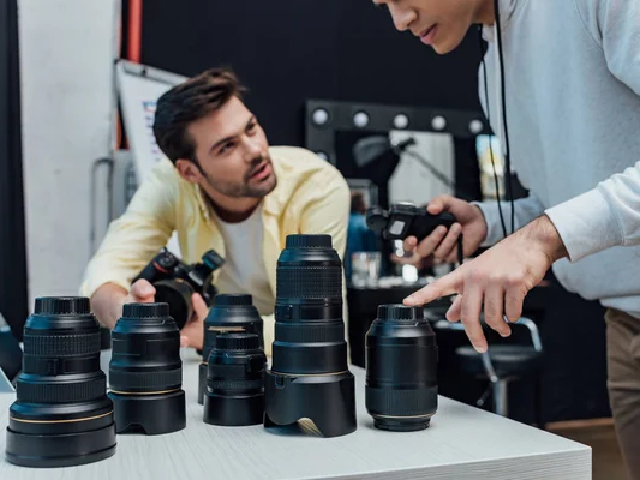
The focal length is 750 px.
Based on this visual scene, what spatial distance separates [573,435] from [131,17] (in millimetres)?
2799

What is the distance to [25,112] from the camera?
10.2 ft

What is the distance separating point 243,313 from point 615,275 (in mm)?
556

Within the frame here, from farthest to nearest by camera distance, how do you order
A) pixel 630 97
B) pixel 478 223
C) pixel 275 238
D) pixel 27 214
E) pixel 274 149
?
1. pixel 27 214
2. pixel 274 149
3. pixel 275 238
4. pixel 478 223
5. pixel 630 97

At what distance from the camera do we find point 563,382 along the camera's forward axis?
12.2ft

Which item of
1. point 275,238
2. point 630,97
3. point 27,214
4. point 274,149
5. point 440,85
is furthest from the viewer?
point 440,85

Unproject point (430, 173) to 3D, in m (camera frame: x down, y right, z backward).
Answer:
(-0.34, 0.56, -3.78)

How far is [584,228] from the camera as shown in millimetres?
810

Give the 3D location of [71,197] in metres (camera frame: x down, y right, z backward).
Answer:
(-0.18, -1.05, -3.15)

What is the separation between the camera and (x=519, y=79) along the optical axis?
1.18 meters

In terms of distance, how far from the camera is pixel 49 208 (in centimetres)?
313

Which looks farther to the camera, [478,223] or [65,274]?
[65,274]

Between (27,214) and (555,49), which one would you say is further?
(27,214)

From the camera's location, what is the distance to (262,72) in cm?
342

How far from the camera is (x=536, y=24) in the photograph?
1.10 meters

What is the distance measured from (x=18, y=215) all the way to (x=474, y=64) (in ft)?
7.51

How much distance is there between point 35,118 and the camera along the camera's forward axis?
3.14 meters

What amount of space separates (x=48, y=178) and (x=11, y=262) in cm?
55

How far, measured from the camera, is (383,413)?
0.77 m

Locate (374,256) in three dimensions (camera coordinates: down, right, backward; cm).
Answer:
(7, 25, -342)

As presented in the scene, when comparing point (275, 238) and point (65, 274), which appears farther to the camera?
point (65, 274)

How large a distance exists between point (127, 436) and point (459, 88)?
337 centimetres

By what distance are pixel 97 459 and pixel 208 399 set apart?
17cm
